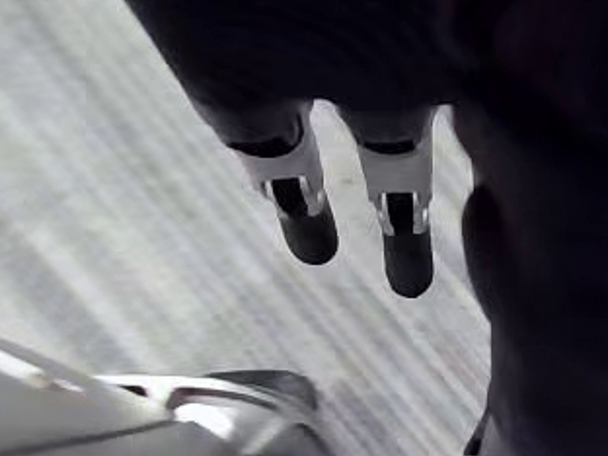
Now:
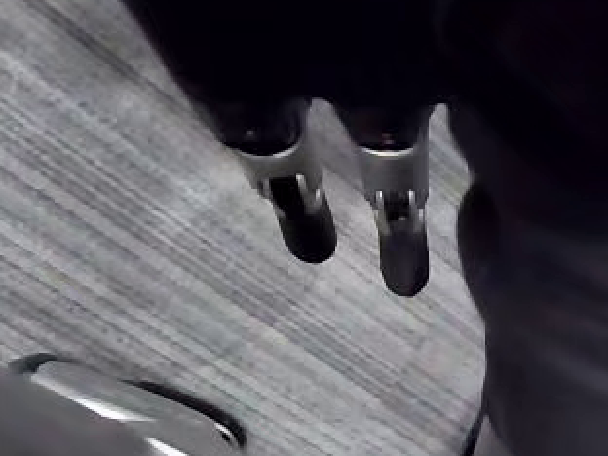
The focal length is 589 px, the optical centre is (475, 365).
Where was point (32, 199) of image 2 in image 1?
[433, 382]
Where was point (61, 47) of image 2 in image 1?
hidden
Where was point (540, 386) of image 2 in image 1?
on the gripper
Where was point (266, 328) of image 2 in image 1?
out of view
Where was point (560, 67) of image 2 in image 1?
on the gripper
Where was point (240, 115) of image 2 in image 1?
on the gripper
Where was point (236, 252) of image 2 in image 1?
out of view
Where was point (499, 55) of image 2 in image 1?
on the gripper
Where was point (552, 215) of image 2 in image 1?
on the gripper
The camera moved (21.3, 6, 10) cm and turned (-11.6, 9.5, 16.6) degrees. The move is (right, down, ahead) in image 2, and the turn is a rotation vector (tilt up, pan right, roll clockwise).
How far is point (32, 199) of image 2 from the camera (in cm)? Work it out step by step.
Match in image 1: (433, 382)
Lens distortion: small
Without the rotation = (433, 382) rotated by (11.6, -9.5, -16.6) degrees = (322, 288)
Disparity in x = 322 − 32 = 290 px
Pixels from centre = 322 − 475 = -153 px
Depth = (focal length × move right − pixels from centre × move ahead) ÷ disparity = (589 × 21.3 − (-153) × 10) ÷ 290 = (12545.7 − (-1530)) ÷ 290 = 14075.7 ÷ 290 = 48.5 cm
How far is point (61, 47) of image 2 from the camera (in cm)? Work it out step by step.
Match in image 1: hidden, so can't triangulate
Estimated depth ≈ 50.1 cm
